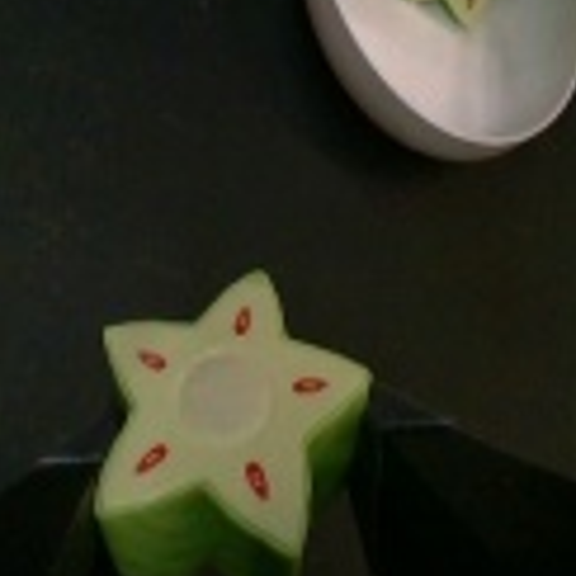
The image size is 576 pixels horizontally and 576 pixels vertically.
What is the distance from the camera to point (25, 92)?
192 millimetres

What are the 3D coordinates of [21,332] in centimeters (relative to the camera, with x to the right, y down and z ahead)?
(-6.7, 0.8, 18.1)

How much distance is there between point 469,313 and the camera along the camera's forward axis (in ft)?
0.774

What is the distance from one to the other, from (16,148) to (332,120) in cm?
9.4

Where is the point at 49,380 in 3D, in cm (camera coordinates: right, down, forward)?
(-6.0, 1.7, 18.2)

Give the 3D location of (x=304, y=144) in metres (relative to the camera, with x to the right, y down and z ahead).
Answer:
(0.005, -0.032, 0.223)

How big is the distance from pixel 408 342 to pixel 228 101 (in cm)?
7.5

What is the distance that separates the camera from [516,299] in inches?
9.61

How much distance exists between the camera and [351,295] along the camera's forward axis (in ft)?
0.723

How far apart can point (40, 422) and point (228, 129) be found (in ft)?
0.269

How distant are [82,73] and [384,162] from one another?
0.093 metres

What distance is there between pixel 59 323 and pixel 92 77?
53 mm

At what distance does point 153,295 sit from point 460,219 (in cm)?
10.2

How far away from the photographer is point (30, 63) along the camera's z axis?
0.194 metres

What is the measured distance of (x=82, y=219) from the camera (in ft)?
0.632

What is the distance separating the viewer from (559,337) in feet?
0.815

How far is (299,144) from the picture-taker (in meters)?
0.222

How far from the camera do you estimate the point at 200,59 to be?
0.703 ft
